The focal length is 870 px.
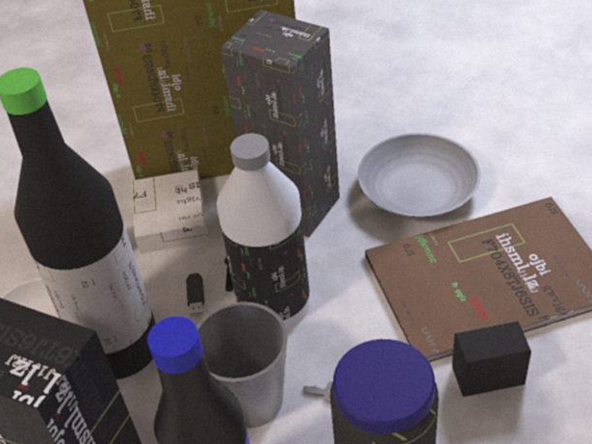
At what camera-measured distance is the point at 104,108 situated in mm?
1057

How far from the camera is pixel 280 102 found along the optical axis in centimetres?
76.7

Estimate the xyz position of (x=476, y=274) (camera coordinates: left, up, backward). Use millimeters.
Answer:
(-171, -49, -818)

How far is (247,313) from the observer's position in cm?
72.1

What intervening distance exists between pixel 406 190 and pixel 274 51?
0.240 meters

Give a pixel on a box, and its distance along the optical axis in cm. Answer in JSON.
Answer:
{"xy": [168, 212], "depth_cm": 88.6}

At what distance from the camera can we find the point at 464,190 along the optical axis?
2.935 feet

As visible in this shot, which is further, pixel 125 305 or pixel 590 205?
pixel 590 205

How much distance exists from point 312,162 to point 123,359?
0.251 m

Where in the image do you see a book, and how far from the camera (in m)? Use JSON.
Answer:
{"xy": [491, 275], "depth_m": 0.815}

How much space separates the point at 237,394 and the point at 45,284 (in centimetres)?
17.8

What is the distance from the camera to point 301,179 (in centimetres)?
82.3

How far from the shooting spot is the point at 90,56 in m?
1.136

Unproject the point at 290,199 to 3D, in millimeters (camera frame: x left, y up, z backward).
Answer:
(5, 18, -713)

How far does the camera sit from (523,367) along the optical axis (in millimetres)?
720

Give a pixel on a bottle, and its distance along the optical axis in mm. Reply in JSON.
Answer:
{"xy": [75, 230], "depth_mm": 648}

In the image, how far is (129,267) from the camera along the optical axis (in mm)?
715

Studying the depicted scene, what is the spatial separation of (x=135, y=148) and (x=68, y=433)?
0.383m
